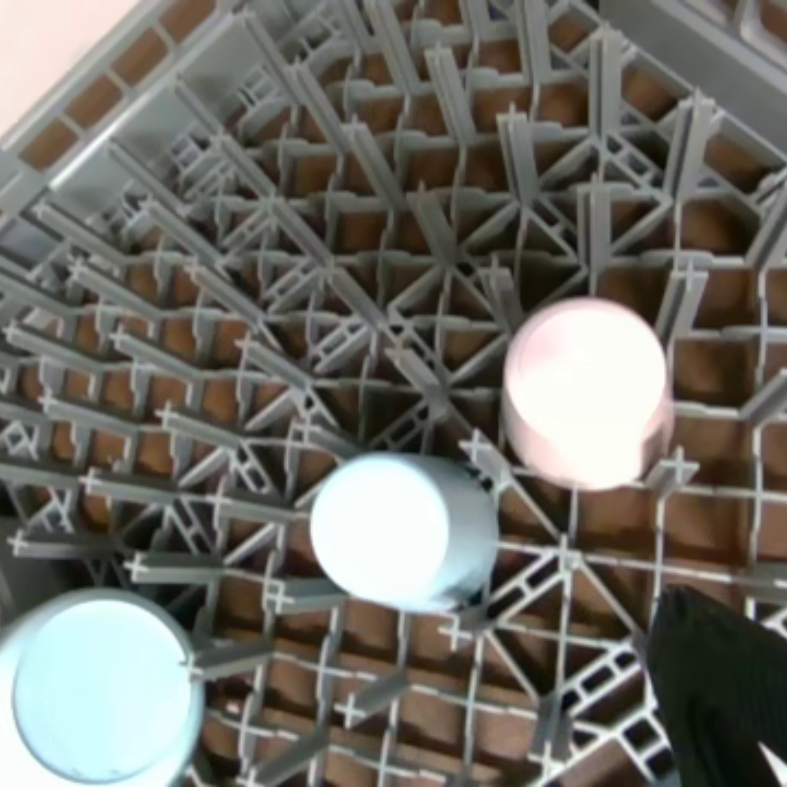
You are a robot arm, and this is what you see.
Best lateral move for the gripper to line up with the grey rack at [700, 160]: right.
In image terms, the vertical direction the grey rack at [700, 160] must move to reach the pinkish cup is down.
To align with the gripper, the pinkish cup must be shifted in the image frame to the left.
